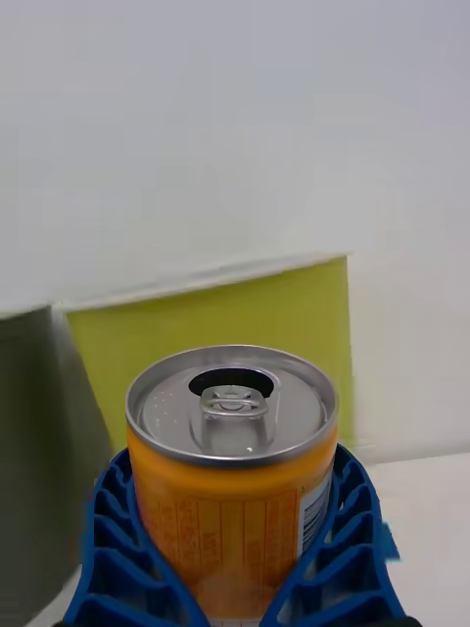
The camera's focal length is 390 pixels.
depth from camera for the surface at [151, 315]
I need it in cm. Just the number.

18.6

what is distance of the surface at [277, 288] to the camera
I need it in cm. Just the number.

19.0

How far does the surface at [213, 309] lie from the point of view of this shot? I need it in cm. Just the number.

18.4

quick check: the surface at [177, 271] or the surface at [344, 388] closer to cam?

surface at [344, 388]

In the actual world, the surface at [344, 388] is how far from the surface at [376, 321]? I need it in cm. Just the number.

15.5

Give the 3D distance separating the surface at [277, 288] and the surface at [151, 315]. I need it in cm. Just the number.

6.3

What's the 3D distance the surface at [213, 309] to the surface at [260, 160]? I need it in cm. Just the number.

21.5

Estimate depth: the surface at [376, 321]. I need it in cm. Just the number.

37.4

